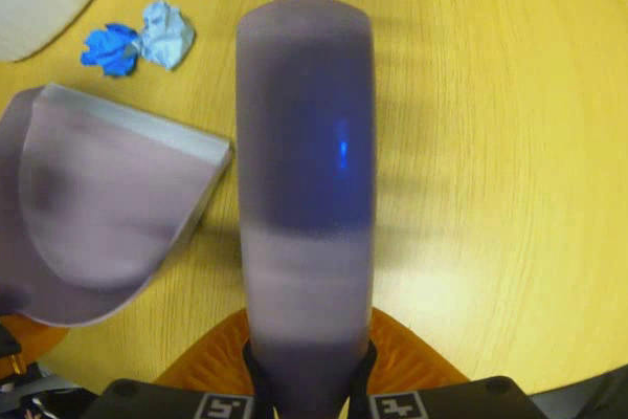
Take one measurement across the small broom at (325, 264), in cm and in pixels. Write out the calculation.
Real span ~ 3.6 cm
Edges: (243, 264), (372, 264)
Span in the image = 372 - 243 = 129 px
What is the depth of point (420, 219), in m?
0.19
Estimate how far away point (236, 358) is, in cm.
9.4
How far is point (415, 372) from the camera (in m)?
0.08
